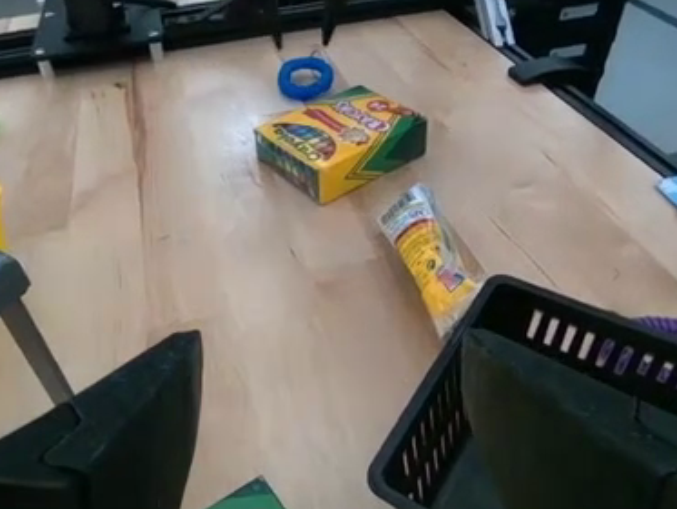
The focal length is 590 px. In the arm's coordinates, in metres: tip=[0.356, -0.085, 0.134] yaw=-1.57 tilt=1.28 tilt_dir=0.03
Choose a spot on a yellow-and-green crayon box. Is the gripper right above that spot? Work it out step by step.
Yellow-and-green crayon box: pixel (343, 140)
Where the gripper would land: below the picture
Gap right in the picture ≈ 0.019 m
Gap up in the picture ≈ 0.280 m
Picture right, in the arm's axes = (cos(yaw), sin(yaw)) = (cos(-1.57), sin(-1.57)) = (0.001, -1.000)
Picture up, in the arm's axes = (-sin(yaw), cos(yaw)) = (1.000, 0.001)
Move = gap right × picture right + gap up × picture up = 0.019 × (0.001, -1.000) + 0.280 × (1.000, 0.001) = (0.280, -0.019) m
New position = tip + move = (0.356, -0.085) + (0.280, -0.019) = (0.636, -0.104) m
Distance to move = √(0.280² + (-0.019)²) = 0.281 m
Lined up (within 0.02 m)? 0.281 ≥ 0.02, so no
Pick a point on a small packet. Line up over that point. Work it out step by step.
Small packet: pixel (416, 231)
Where the gripper would land: below the picture
Gap right in the picture ≈ 0.049 m
Gap up in the picture ≈ 0.182 m
Picture right, in the arm's axes = (cos(yaw), sin(yaw)) = (cos(-1.57), sin(-1.57)) = (0.001, -1.000)
Picture up, in the arm's axes = (-sin(yaw), cos(yaw)) = (1.000, 0.001)
Move = gap right × picture right + gap up × picture up = 0.049 × (0.001, -1.000) + 0.182 × (1.000, 0.001) = (0.182, -0.049) m
New position = tip + move = (0.356, -0.085) + (0.182, -0.049) = (0.538, -0.134) m
Distance to move = √(0.182² + (-0.049)²) = 0.188 m
Lined up before the move (within 0.02 m)? 0.188 ≥ 0.02, so no
